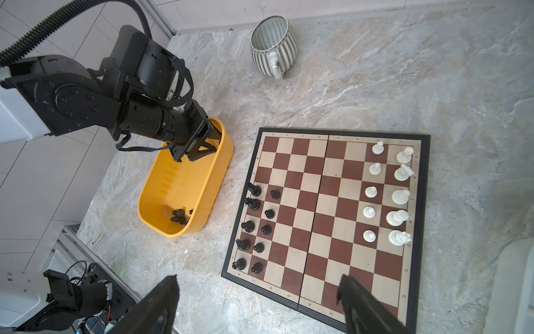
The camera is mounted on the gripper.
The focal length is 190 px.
Question: Does shifting the gripper rightward move it toward the black pawn at pixel 247,225? Write 1 for yes and 0 for no.
Answer: 0

Question: To bring the yellow tray at pixel 182,184 to the board at pixel 310,164, should the robot move it toward the left or the right side of the image?
Answer: right

Question: Which way does the board at pixel 310,164 have to go in the picture to reach the black pawn at pixel 247,225? Up or down?
Answer: down

Question: Would the gripper's fingertips be short of the yellow tray at pixel 182,184 after a 17 cm push forward? Write 1 for yes and 0 for no.
Answer: 1

